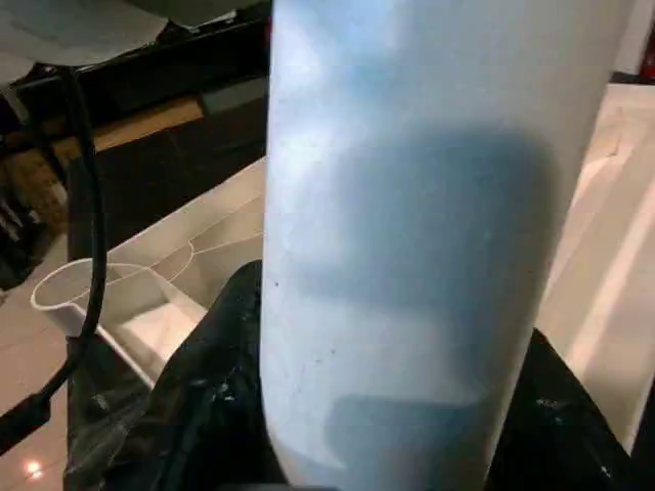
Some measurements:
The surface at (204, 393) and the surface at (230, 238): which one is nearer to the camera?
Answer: The surface at (204, 393).
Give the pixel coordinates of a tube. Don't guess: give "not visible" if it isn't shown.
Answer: (409, 255)
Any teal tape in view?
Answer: No.
